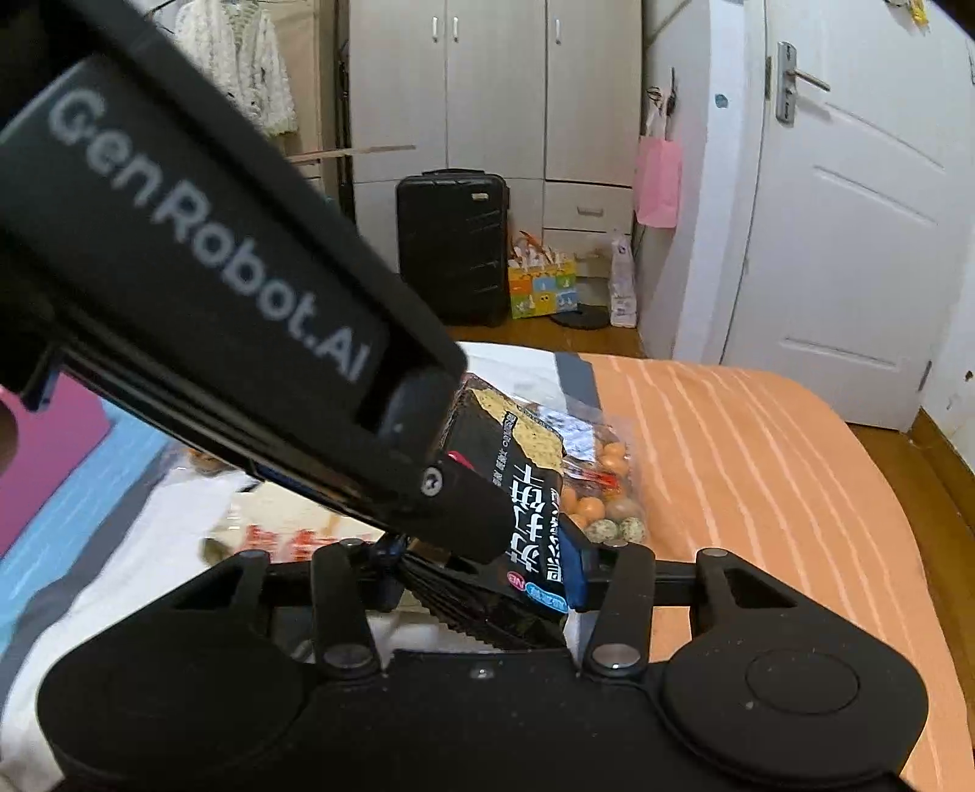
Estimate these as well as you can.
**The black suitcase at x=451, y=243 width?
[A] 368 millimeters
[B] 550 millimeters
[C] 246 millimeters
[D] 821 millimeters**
A

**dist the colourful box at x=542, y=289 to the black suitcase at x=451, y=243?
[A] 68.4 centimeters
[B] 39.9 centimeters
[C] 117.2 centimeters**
B

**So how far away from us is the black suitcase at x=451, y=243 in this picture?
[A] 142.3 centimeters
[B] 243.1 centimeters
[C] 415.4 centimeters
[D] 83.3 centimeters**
A

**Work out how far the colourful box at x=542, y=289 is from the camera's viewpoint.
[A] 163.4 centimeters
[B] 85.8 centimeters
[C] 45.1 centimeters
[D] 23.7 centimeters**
A

